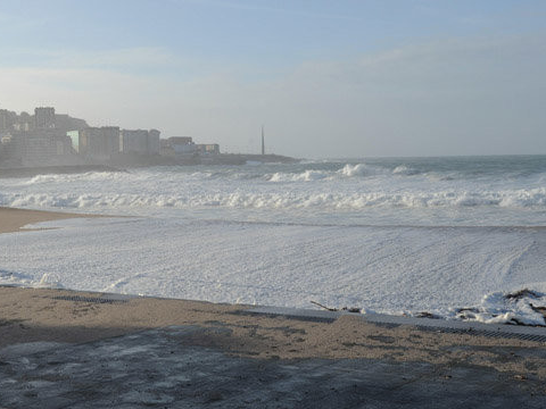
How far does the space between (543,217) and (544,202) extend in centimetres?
488

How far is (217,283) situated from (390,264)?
2.92m

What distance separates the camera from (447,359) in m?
5.67

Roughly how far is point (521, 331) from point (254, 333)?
2432 millimetres

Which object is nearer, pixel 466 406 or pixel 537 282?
pixel 466 406

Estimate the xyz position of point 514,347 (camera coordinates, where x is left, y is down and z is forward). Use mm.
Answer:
(-2004, 1187, 6078)

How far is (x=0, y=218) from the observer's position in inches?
887

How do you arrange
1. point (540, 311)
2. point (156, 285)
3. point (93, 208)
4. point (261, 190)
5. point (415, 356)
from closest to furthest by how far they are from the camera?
1. point (415, 356)
2. point (540, 311)
3. point (156, 285)
4. point (93, 208)
5. point (261, 190)

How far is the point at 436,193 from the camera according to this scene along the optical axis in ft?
90.8

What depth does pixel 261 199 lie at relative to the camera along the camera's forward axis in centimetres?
2885

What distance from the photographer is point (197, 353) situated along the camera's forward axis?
5855 millimetres

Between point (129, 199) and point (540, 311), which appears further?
point (129, 199)

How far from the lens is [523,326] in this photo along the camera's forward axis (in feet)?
22.6

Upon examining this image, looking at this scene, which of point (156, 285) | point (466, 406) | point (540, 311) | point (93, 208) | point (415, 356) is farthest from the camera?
point (93, 208)

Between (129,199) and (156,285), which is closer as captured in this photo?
(156,285)

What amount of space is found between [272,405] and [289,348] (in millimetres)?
1543

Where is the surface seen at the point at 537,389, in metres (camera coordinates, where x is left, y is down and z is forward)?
(-1.76, 1.23, 4.89)

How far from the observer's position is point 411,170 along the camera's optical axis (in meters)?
49.7

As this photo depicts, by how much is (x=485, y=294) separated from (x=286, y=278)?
2613 mm

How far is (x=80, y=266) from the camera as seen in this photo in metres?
11.1

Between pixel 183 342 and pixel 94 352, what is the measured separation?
791 millimetres

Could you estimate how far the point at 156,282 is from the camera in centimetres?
955

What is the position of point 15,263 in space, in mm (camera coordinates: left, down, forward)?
(4290, 977, 11670)
